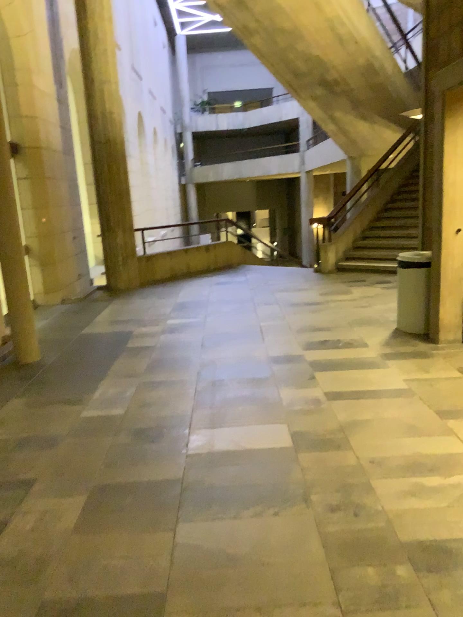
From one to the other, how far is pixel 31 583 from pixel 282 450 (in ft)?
4.52

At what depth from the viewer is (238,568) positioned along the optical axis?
194cm

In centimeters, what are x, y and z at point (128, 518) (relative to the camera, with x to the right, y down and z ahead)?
(-46, 96, 228)

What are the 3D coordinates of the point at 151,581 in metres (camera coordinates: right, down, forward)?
(-0.29, 1.03, 1.89)

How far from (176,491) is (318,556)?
0.78 metres

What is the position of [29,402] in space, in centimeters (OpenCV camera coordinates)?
(-145, 73, 369)

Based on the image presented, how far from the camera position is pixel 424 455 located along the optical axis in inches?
105

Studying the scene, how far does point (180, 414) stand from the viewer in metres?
3.33

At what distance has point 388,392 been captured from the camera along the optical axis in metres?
3.49

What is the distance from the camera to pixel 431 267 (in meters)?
4.55

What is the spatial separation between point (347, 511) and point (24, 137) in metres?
4.37

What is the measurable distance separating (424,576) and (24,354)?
376cm

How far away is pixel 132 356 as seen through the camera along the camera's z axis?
4.56 m

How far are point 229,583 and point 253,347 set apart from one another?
9.35 ft

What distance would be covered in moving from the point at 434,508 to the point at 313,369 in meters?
1.85

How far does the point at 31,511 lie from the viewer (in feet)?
7.82

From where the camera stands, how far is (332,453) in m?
2.74

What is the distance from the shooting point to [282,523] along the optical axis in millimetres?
2188
